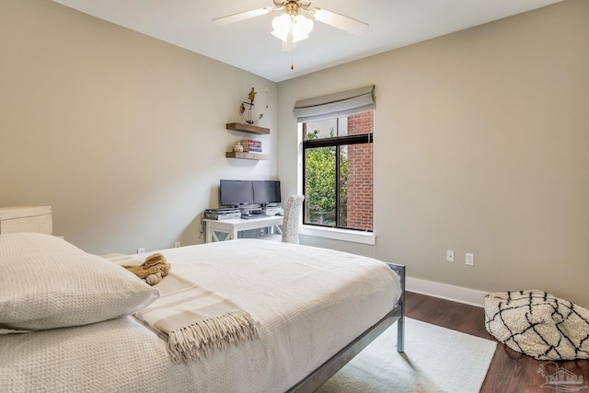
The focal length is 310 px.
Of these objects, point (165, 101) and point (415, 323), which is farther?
point (165, 101)

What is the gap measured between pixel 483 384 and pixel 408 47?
9.82 ft

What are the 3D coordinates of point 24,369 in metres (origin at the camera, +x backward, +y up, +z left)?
(-0.70, -0.39, 0.61)

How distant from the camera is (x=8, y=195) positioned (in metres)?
2.30

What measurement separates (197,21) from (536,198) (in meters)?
3.27

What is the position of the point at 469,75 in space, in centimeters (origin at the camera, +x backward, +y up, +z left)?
(-287, 112, -162)

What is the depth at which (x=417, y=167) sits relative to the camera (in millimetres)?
3209

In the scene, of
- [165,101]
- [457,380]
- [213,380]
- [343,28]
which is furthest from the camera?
[165,101]

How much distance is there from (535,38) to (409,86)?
105 centimetres

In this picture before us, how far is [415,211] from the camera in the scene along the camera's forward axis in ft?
10.6

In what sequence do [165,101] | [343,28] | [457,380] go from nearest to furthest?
1. [457,380]
2. [343,28]
3. [165,101]

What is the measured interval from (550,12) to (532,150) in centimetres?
110

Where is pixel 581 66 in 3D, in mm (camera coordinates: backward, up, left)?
(-2381, 993, -2193)

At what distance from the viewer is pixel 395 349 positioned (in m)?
2.10

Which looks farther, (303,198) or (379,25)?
(303,198)

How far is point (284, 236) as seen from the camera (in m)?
3.36

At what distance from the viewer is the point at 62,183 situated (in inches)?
101

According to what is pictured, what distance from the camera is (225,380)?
3.04 ft

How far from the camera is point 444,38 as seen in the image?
2994 mm

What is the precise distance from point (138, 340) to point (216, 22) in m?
2.14

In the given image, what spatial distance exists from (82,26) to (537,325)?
416 cm

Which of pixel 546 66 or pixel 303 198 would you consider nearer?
pixel 546 66

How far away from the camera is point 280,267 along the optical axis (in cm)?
172
